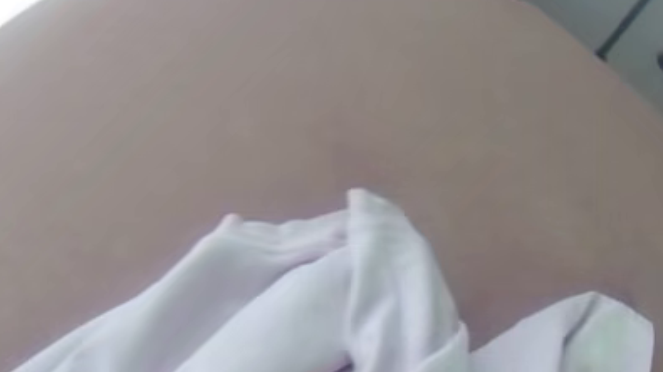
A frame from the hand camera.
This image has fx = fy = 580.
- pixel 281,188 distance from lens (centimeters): 37.8
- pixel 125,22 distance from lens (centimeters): 41.8
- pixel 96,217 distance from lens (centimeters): 32.9
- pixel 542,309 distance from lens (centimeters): 39.5
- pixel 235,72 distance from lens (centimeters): 42.0
